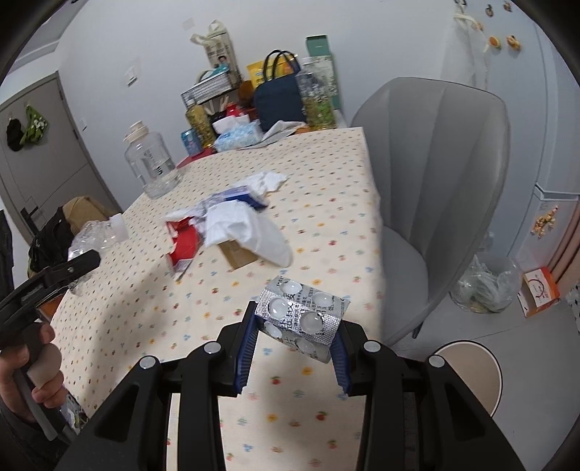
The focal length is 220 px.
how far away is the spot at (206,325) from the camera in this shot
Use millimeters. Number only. 207
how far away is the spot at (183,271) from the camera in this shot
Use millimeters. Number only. 277
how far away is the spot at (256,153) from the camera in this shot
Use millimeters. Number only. 544
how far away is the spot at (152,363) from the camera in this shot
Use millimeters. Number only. 62
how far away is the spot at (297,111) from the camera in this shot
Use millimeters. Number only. 608
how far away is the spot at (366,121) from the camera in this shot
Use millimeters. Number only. 526
